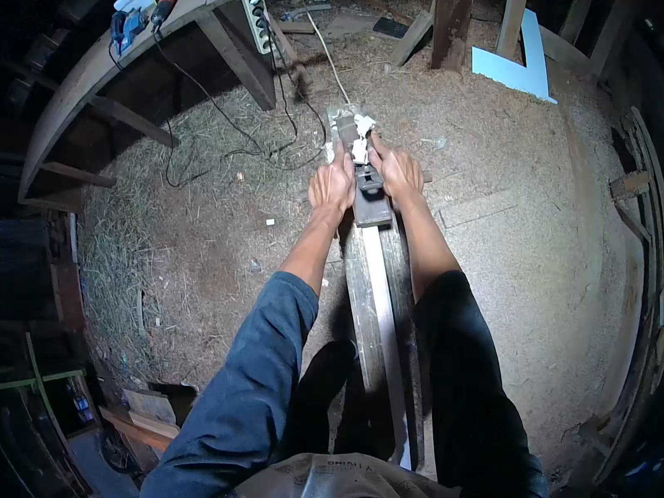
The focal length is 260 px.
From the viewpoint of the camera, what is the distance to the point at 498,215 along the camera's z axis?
3.258ft

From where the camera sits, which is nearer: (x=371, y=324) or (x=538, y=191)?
(x=371, y=324)

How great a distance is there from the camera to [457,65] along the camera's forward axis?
0.984 m

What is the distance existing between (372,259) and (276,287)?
0.806 feet

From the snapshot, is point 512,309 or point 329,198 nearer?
point 329,198

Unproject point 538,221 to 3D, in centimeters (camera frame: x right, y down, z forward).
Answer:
(101.7, -14.0, 96.0)

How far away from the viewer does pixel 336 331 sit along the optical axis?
1.120 metres

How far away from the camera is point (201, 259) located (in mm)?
1203

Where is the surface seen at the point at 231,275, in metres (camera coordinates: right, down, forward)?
(-0.495, 0.128, 1.192)

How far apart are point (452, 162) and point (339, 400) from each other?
129.7 cm

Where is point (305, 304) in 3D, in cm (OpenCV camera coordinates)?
(-3.5, 7.4, 33.2)

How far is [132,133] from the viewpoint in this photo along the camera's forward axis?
1.232 metres

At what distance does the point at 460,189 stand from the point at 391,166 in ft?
2.521

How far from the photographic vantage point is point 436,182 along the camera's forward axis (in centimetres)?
106.1

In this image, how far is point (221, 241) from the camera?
1199mm

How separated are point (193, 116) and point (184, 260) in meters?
0.840

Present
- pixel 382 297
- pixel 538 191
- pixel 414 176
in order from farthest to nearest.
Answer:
pixel 538 191
pixel 382 297
pixel 414 176

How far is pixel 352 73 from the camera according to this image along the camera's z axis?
113.7 centimetres

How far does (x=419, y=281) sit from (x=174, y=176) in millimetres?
1418

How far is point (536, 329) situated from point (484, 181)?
0.797 m

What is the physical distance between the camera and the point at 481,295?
99.8 centimetres

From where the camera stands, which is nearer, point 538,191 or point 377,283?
point 377,283

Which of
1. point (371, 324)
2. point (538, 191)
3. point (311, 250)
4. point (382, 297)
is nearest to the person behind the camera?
point (311, 250)
